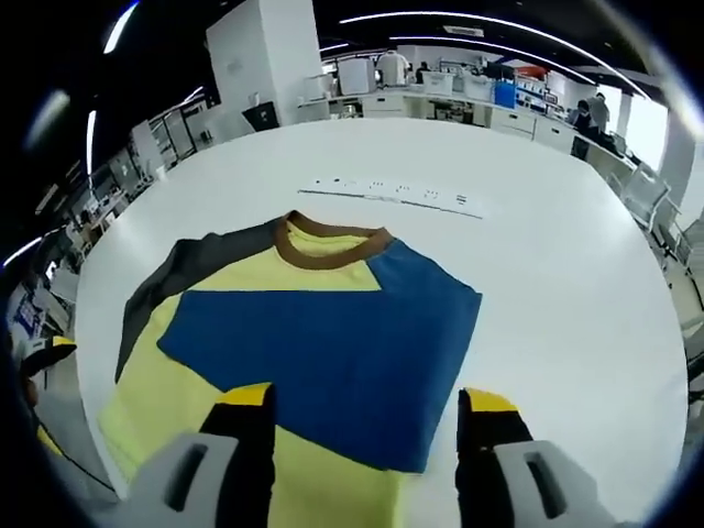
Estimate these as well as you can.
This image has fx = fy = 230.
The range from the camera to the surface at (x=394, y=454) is 5 inches.
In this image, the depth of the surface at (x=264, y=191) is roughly 15 inches.
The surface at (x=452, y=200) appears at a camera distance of 11 inches.
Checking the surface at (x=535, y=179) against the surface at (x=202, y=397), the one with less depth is the surface at (x=202, y=397).
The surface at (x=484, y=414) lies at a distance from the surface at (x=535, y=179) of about 18 inches.
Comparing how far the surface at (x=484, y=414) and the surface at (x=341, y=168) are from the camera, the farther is the surface at (x=341, y=168).
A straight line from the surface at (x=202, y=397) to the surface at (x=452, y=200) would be 15 inches long.
